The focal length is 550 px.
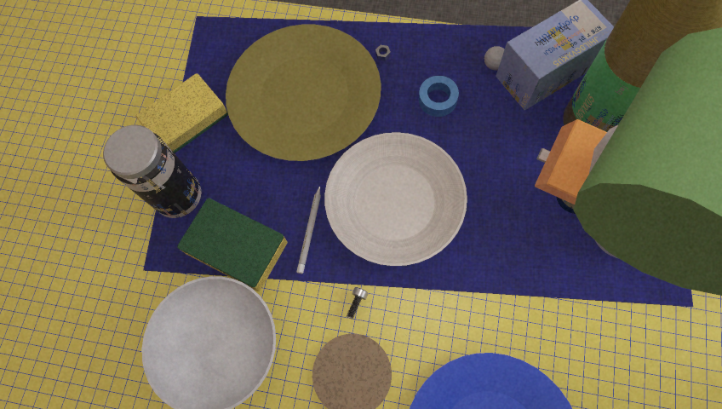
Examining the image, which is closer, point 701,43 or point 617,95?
point 701,43

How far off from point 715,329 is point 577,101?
31.8 centimetres

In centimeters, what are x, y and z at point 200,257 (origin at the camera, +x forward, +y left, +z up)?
(68.4, 19.9, -6.6)

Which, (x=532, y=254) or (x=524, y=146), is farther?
(x=524, y=146)

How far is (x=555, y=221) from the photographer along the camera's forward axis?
0.711 meters

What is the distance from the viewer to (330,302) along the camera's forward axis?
692 mm

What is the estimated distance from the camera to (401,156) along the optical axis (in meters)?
0.741

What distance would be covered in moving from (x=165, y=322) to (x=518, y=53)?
1.806 feet

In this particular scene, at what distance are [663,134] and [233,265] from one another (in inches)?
20.43

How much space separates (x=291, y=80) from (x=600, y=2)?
1488 mm

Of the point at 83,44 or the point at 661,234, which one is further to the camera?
the point at 83,44

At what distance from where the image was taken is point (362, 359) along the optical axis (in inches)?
26.13

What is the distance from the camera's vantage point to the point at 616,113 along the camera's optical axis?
0.651m

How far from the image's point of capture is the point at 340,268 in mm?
703

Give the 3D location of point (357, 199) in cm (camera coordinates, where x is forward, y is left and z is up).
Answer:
(72.9, 0.5, 0.6)

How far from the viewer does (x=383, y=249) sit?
69.7 cm

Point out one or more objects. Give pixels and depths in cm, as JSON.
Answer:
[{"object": "nut", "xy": [381, 49], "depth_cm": 80.5}, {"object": "box", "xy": [552, 53], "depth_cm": 70.0}, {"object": "sponge", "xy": [232, 244], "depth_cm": 68.8}, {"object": "bowl", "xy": [209, 344], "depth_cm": 67.8}]

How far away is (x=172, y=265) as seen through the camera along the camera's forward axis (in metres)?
0.716
